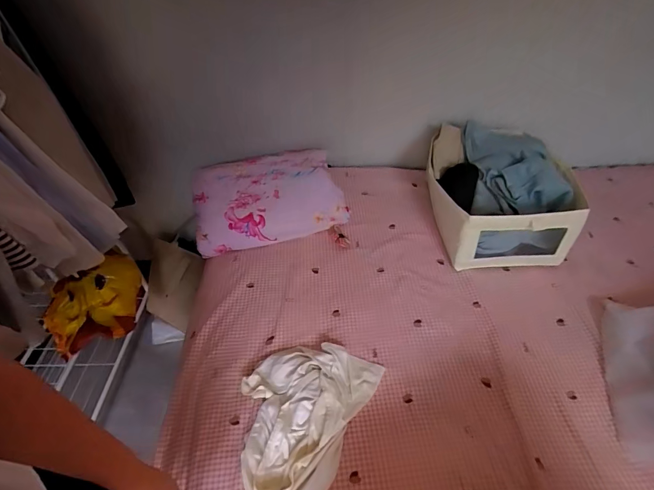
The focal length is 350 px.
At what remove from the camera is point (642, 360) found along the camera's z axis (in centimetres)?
67.0

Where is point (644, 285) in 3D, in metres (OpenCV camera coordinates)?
(0.757, 0.096, 0.847)

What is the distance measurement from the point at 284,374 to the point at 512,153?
0.783 m

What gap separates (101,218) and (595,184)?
1.432m

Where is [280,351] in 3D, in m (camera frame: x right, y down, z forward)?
(-0.093, 0.214, 0.710)

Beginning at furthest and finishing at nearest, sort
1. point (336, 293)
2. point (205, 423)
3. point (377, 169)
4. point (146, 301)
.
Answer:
point (146, 301) > point (377, 169) > point (336, 293) > point (205, 423)

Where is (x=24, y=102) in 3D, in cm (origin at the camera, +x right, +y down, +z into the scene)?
(-63.5, -29.9, 73.8)

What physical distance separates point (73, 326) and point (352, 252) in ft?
2.812

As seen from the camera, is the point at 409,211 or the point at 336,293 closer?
the point at 336,293

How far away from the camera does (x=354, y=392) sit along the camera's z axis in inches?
25.83

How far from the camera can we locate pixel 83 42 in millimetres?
867

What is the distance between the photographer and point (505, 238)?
82.3 cm

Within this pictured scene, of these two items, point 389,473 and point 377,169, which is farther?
point 377,169

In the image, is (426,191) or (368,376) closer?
(368,376)

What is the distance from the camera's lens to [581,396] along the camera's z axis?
66.2cm

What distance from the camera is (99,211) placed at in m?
0.816

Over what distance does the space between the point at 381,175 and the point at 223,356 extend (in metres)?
0.703

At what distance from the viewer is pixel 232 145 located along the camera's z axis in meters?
1.067

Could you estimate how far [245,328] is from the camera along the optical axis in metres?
0.761

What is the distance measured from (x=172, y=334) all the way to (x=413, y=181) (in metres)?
1.015

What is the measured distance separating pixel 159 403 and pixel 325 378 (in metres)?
0.857

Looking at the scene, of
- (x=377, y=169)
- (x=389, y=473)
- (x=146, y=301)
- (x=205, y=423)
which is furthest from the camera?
(x=146, y=301)

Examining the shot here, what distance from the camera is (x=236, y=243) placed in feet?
2.972
